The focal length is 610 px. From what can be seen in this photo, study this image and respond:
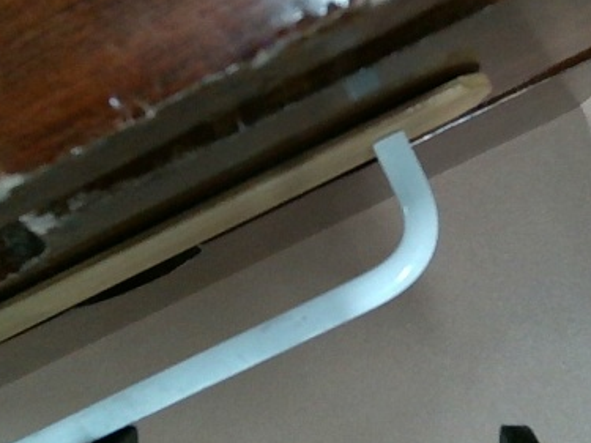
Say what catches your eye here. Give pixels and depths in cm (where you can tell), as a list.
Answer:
- drawer (164, 245): 13.2 cm
- handle bar (322, 316)

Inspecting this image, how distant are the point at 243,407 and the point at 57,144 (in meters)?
0.228

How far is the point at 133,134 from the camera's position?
0.080 meters

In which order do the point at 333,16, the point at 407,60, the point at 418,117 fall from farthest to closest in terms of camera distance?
the point at 418,117, the point at 407,60, the point at 333,16

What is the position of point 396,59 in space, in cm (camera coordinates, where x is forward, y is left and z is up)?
(9.2, -1.5, 2.5)

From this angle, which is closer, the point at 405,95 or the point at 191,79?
the point at 191,79

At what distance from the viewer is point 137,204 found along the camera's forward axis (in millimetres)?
107

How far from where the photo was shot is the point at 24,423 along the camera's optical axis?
0.998 feet

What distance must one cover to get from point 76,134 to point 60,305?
7.3 cm

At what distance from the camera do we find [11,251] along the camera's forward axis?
108 mm

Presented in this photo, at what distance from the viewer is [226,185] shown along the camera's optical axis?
0.392 feet

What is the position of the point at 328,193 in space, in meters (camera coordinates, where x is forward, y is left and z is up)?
(0.176, -0.010, 0.008)

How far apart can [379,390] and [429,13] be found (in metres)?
0.220

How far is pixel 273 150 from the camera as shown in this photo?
111mm

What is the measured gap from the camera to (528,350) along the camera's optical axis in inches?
10.35

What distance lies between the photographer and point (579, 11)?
0.110 meters

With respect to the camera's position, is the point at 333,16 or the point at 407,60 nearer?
the point at 333,16

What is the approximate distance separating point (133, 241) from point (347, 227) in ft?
0.547
